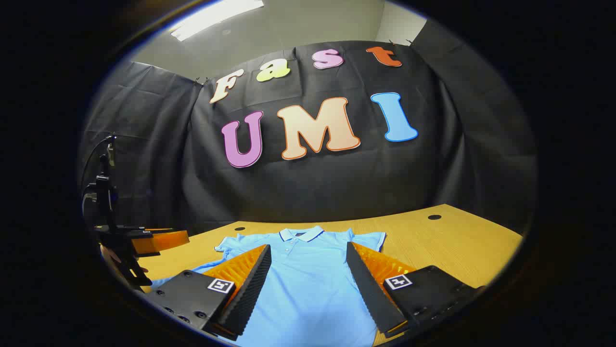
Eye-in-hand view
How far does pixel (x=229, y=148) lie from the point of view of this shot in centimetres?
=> Around 75.4cm.
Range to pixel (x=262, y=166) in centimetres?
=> It's roughly 72.1cm from the lens.
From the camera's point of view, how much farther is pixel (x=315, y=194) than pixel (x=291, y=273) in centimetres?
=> That's about 39.6cm.
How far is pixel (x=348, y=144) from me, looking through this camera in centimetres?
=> 65.0cm, roughly.
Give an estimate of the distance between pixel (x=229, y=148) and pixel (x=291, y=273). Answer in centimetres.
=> Estimated: 74.6cm.
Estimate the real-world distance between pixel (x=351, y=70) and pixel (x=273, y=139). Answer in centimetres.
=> It's about 64.8cm.
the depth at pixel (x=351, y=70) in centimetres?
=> 65.7cm.
